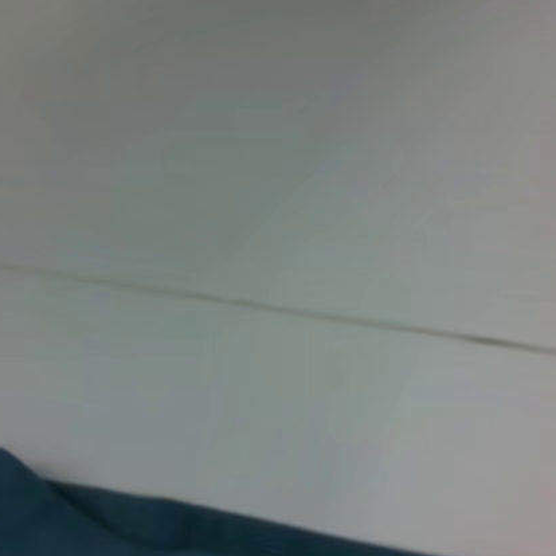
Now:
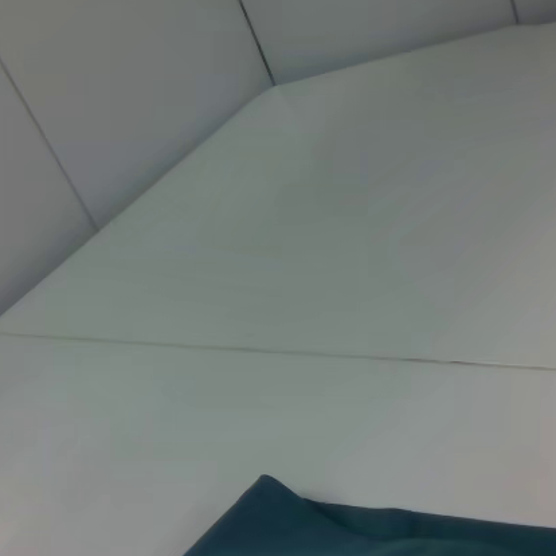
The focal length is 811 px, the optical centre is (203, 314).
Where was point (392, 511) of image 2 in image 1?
[164, 504]
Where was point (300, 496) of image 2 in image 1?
[40, 476]
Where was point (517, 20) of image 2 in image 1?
out of view
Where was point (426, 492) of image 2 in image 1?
[209, 479]
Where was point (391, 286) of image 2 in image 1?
[175, 210]
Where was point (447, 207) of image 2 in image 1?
[243, 124]
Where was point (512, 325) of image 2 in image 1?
[316, 271]
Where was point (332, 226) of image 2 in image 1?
[107, 130]
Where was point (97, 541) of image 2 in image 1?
out of view
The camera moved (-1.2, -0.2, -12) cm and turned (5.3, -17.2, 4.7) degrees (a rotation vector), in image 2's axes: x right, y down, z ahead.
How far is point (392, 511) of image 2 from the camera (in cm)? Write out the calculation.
Same point in image 1: (164, 504)
Lens distortion: small
Corrected for the turn = (164, 504) rotated by (-5.3, 17.2, -4.7) degrees = (434, 586)
Disparity in y = 586 - 511 = 75 px
Pixels from centre = 586 - 314 = 272 px
Depth = (focal length · move down - pixels from centre · move ahead) / disparity = (811 · (-0.2) - 272 · (-12)) / 75 = (-162.2 - (-3264)) / 75 = 3101.8 / 75 = 41.4 cm
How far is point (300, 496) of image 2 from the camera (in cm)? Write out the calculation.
Same point in image 1: (40, 476)
Lens distortion: small
Corrected for the turn = (40, 476) rotated by (-5.3, 17.2, -4.7) degrees = (302, 557)
Disparity in y = 557 - 496 = 61 px
Pixels from centre = 557 - 314 = 243 px
Depth = (focal length · move down - pixels from centre · move ahead) / disparity = (811 · (-0.2) - 243 · (-12)) / 61 = (-162.2 - (-2916)) / 61 = 2753.8 / 61 = 45.1 cm
